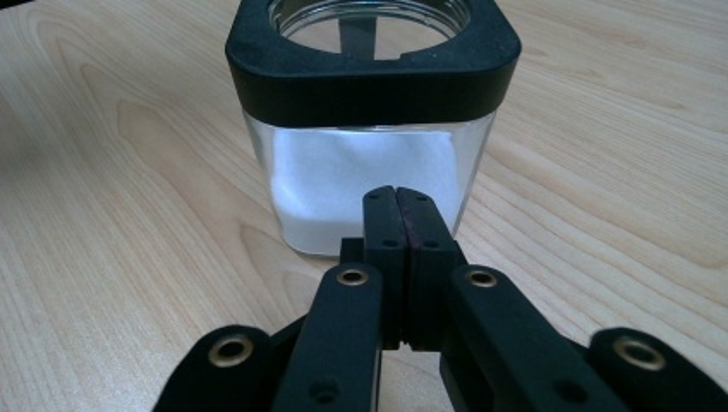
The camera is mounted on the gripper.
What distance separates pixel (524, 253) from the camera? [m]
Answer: 0.147 m
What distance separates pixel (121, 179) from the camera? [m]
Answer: 0.175 m
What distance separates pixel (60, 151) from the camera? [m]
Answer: 0.188 m
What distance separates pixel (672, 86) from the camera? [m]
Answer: 0.221 m
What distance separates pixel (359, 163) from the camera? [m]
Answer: 0.119 m
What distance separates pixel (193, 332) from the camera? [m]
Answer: 0.127 m
